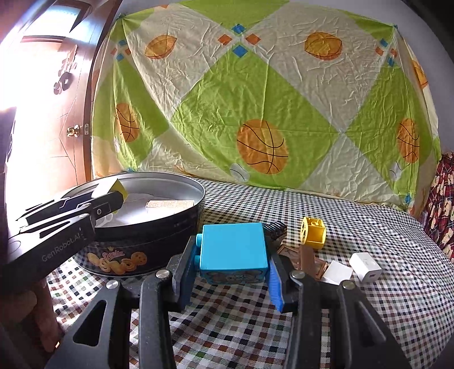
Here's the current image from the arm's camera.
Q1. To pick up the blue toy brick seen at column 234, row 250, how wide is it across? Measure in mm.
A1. I'd put it at 37 millimetres.

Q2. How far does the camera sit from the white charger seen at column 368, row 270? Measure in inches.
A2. Roughly 6.3 inches.

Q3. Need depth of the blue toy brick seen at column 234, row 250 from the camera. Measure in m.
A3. The camera is 0.096 metres from the blue toy brick seen at column 234, row 250.

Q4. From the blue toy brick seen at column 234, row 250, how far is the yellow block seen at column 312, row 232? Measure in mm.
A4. Just about 189 millimetres.

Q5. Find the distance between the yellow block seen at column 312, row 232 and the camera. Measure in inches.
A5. It's 9.3 inches away.

